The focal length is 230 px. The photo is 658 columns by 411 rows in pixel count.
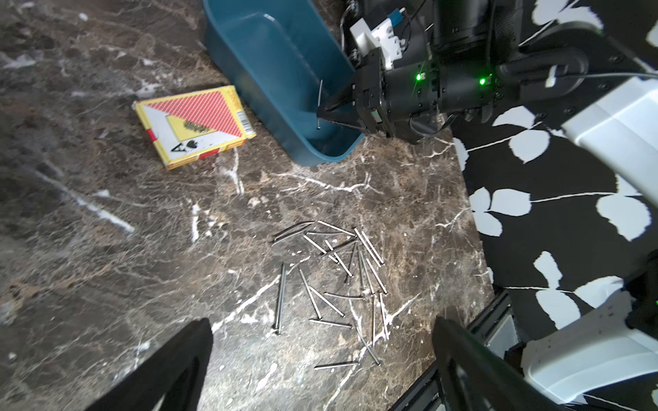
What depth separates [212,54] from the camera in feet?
0.936

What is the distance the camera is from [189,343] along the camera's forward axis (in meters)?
0.082

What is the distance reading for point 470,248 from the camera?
601mm

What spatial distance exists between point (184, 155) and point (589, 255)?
0.840 metres

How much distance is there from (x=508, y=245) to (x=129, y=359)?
0.836m

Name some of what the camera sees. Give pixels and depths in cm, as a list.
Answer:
- nails (344, 266): 35.6 cm

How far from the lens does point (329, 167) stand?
38.3 centimetres

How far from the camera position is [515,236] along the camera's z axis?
644 millimetres

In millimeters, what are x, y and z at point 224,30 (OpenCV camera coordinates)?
(-133, -213, 310)

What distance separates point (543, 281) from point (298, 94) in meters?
0.757

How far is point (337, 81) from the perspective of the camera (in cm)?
38.3

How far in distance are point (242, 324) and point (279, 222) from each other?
0.121m

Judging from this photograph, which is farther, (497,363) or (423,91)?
(423,91)

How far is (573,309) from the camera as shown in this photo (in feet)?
1.875

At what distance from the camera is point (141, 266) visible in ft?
0.733

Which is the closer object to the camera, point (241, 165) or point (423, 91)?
point (423, 91)

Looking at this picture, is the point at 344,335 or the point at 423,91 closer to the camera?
the point at 423,91

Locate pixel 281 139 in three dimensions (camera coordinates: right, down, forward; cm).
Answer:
(-5.7, -7.7, 31.5)
